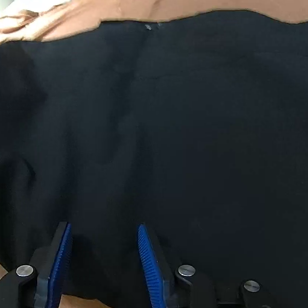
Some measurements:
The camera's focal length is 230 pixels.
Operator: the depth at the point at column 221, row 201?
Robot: 132 mm
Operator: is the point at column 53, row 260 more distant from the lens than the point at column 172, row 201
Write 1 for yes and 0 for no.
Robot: 0
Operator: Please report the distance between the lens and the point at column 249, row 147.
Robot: 147 mm
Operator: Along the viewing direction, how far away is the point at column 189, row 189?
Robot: 139 mm
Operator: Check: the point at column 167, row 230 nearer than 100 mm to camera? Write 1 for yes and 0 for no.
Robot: 0
